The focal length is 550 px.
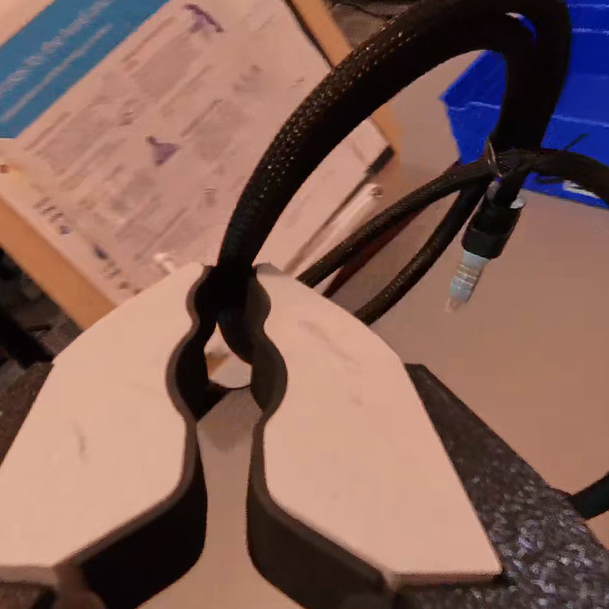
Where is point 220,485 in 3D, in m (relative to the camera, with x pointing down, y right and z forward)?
(0.164, -0.081, 0.484)

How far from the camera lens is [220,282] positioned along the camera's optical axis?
12.6cm

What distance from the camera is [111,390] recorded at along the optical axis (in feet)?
0.27

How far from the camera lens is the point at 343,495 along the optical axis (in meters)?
0.07

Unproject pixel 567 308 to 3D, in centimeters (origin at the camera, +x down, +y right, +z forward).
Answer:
(0.5, 21.7, 51.0)

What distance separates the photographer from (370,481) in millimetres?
75

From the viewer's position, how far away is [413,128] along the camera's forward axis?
72.7 centimetres

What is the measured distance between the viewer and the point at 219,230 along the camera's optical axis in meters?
0.45

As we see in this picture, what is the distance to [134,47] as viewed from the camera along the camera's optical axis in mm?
408

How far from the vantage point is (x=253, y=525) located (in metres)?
0.07

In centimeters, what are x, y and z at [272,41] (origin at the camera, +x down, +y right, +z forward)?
(-22.1, -3.4, 46.9)

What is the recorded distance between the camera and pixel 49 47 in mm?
377
